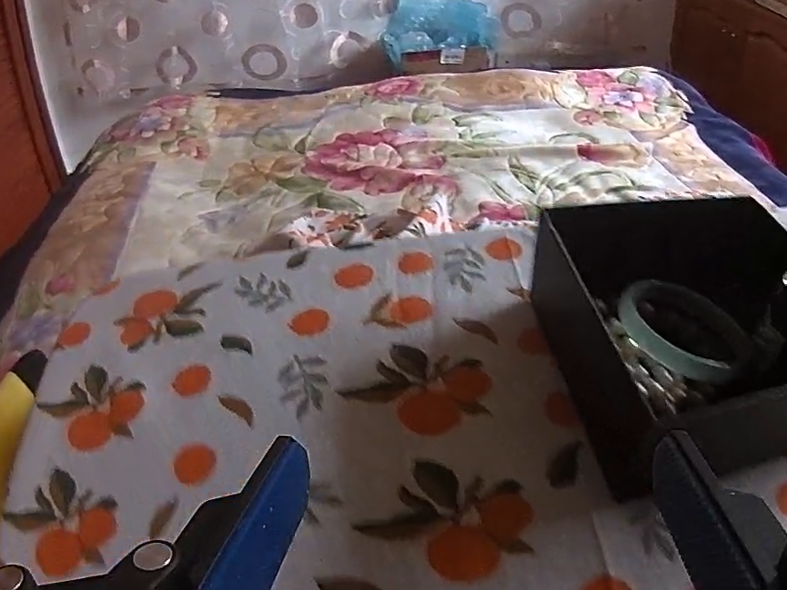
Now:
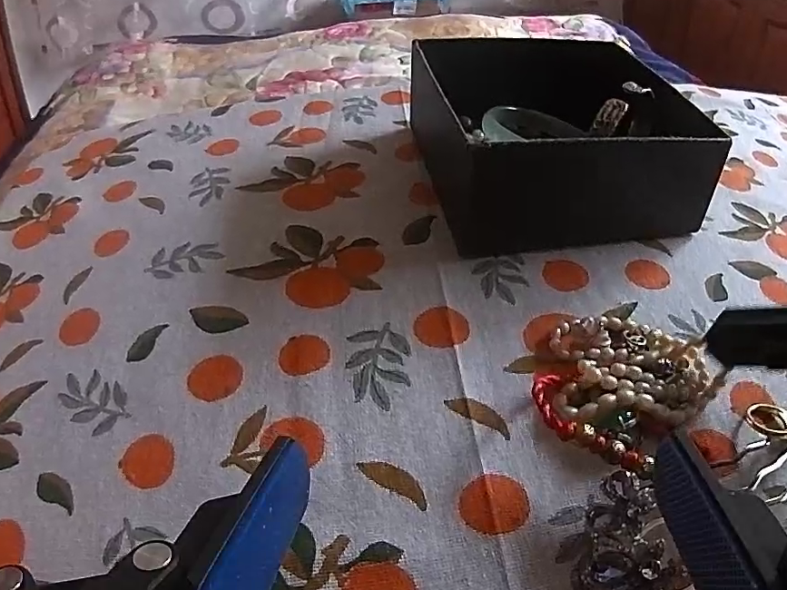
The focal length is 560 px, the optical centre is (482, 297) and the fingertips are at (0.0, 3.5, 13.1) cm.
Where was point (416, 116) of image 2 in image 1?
[539, 291]
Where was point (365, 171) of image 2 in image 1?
[489, 372]
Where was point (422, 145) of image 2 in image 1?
[552, 337]
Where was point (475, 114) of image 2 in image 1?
[608, 293]
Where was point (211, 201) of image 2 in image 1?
[309, 412]
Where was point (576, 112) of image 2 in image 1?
[716, 282]
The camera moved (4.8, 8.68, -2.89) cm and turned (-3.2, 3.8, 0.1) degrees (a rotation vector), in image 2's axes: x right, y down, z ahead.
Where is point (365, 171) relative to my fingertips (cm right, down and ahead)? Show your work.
Match in image 1: (489, 372)
Lens distortion: small
Corrected for the turn = (489, 372) rotated by (3.2, -3.8, -0.1) degrees = (452, 340)
Shift in y = 340 - 171 = 169 px
Pixels from centre = 340 - 297 = 43 px
Depth = (focal length × move down - pixels from centre × move ahead) / shift = (560 × 8.68 - 43 × (-2.89)) / 169 = (4860.8 - (-124.27)) / 169 = 4985.07 / 169 = 29.5 cm
Right of the camera ≈ -6.4 cm
Down from the camera ≈ -6.9 cm
Offset = (right, down, depth) - fingertips = (-6.4, -6.9, 29.5) - (0.0, 3.5, 13.1) = (-6.4, -10.4, 16.4) cm
Between the fingers? no
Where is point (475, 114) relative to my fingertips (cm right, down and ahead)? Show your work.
Match in image 1: (608, 293)
Lens distortion: small
Corrected for the turn = (608, 293) rotated by (3.2, -3.8, -0.1) degrees = (570, 262)
Shift in y = 262 - 114 = 148 px
Pixels from centre = 262 - 297 = -35 px
Depth = (focal length × move down - pixels from centre × move ahead) / shift = (560 × 8.68 - (-35) × (-2.89)) / 148 = (4860.8 - 101.15) / 148 = 4759.65 / 148 = 32.2 cm
Right of the camera ≈ -0.5 cm
Down from the camera ≈ -10.9 cm
Offset = (right, down, depth) - fingertips = (-0.5, -10.9, 32.2) - (0.0, 3.5, 13.1) = (-0.5, -14.4, 19.1) cm
Between the fingers? no
